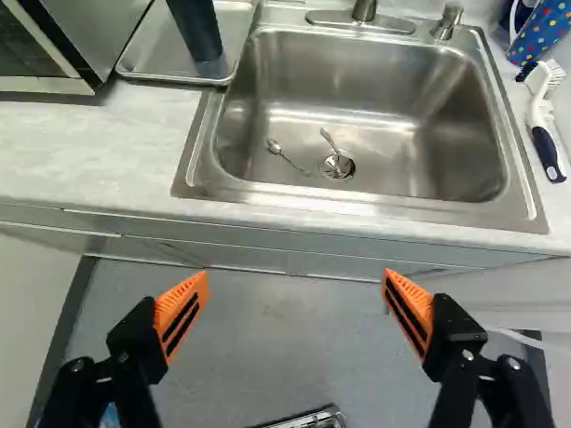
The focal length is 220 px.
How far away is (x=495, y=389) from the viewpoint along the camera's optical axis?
0.308 feet

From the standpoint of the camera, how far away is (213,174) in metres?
0.387

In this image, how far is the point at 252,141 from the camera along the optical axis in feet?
2.035

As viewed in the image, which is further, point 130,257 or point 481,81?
point 130,257

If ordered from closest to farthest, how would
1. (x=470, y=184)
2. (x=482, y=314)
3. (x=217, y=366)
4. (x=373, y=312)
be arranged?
(x=470, y=184) → (x=482, y=314) → (x=217, y=366) → (x=373, y=312)

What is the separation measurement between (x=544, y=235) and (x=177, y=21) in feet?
2.379

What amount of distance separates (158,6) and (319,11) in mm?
370

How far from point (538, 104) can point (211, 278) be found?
48.76 inches

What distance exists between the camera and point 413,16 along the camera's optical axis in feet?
1.789

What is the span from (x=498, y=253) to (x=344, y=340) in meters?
0.828

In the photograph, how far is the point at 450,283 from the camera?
24.41 inches

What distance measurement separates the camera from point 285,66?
1.908 ft

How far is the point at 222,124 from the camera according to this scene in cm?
43.6

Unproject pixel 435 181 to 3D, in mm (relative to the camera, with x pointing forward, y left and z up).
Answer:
(564, -388, 83)

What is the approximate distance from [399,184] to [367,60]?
0.318 meters

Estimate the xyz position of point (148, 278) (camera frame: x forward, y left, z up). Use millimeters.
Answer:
(1098, 671, -318)

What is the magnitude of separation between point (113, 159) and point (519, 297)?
2.709ft

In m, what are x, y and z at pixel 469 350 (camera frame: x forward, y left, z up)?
(0.101, -0.090, -0.067)

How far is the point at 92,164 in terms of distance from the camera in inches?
15.61

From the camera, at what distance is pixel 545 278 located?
38.0cm

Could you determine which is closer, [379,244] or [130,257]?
[379,244]

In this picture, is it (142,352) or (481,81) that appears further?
(481,81)

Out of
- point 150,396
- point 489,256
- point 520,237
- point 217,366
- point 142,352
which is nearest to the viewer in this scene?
point 150,396
